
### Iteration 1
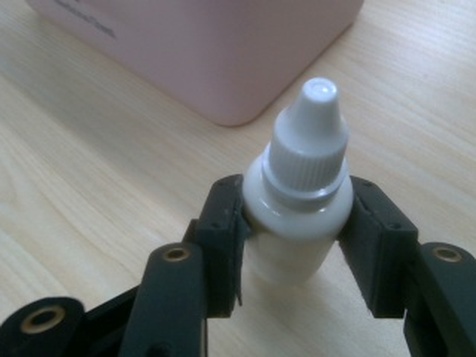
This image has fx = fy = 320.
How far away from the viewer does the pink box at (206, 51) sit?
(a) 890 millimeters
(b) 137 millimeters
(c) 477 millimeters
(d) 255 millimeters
(b)
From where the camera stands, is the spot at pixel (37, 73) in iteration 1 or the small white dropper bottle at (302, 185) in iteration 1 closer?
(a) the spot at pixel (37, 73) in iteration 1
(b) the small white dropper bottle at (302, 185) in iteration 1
(b)
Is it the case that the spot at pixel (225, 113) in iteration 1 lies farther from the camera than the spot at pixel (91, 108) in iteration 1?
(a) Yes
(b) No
(b)

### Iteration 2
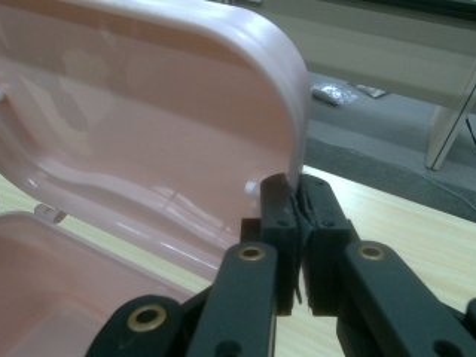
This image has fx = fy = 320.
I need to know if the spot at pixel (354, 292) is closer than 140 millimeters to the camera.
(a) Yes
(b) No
(a)
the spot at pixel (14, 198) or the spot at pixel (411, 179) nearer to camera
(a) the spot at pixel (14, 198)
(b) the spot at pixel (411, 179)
(a)
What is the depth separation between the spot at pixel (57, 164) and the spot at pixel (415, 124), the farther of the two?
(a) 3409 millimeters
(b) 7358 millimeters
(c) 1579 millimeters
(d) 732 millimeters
(c)
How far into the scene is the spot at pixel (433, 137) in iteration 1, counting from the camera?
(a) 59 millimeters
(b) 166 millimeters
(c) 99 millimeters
(b)
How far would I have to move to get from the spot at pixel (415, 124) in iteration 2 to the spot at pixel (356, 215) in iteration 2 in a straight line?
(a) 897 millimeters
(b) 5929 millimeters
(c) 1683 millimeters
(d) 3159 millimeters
(c)
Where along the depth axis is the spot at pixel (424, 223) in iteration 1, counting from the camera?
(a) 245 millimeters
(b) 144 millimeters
(b)
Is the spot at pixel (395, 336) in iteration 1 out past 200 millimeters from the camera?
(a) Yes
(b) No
(b)
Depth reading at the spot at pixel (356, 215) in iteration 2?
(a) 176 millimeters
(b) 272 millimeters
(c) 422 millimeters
(c)
